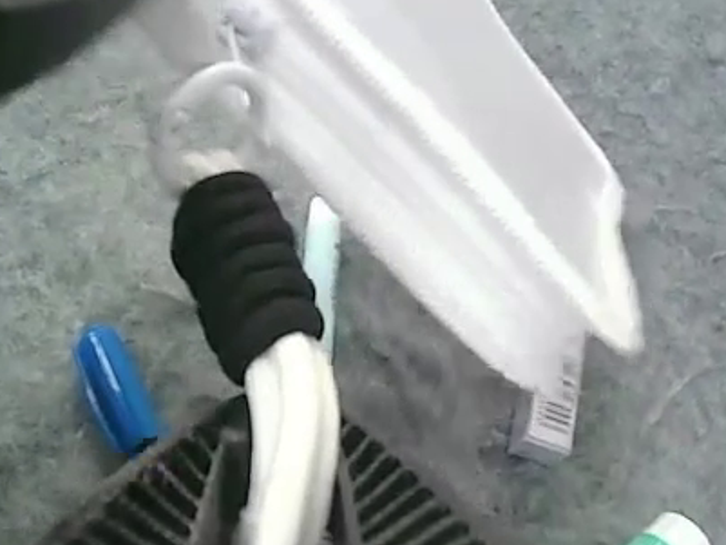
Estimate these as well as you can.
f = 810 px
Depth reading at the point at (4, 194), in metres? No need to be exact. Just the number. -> 0.28
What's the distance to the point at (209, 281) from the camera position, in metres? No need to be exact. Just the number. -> 0.13
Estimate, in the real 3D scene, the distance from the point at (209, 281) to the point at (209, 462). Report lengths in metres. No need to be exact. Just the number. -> 0.03
